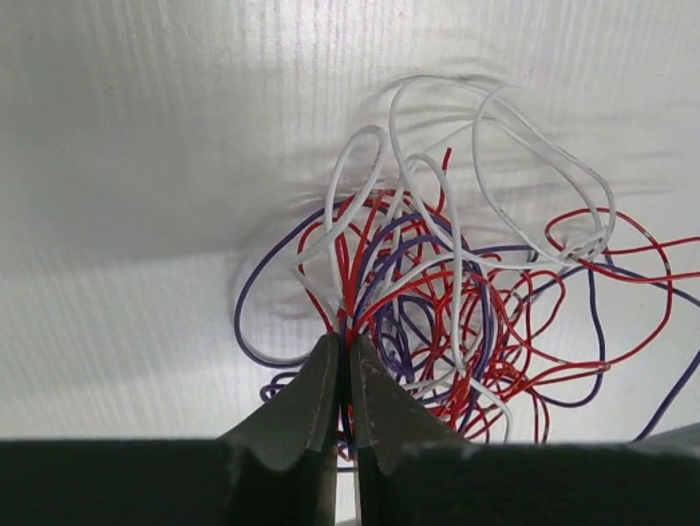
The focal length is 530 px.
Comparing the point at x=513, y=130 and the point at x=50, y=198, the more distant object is the point at x=513, y=130.
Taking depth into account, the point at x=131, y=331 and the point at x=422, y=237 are 103 millimeters apart.
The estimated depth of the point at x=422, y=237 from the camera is 178 millimeters.
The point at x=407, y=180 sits 177 millimeters from the camera.
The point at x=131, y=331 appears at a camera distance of 175 millimeters.
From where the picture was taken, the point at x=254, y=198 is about 167 millimeters away.
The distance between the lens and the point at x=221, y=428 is 208 millimeters.
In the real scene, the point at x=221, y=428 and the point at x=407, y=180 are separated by 122 millimeters, point to point.
